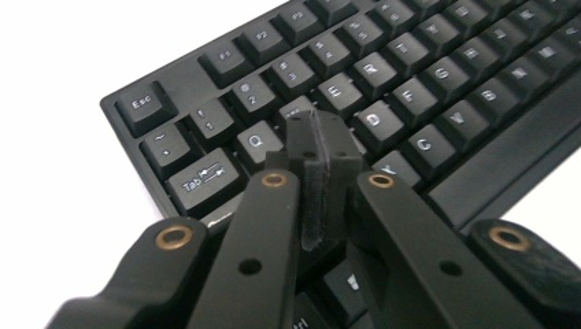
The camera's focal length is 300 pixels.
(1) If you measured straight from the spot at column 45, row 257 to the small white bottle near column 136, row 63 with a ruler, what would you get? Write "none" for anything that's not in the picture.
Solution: none
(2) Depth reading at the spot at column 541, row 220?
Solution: 4.8 inches
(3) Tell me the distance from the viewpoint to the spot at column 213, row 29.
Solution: 6.1 inches
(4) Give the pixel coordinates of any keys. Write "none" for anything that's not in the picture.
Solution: column 373, row 119
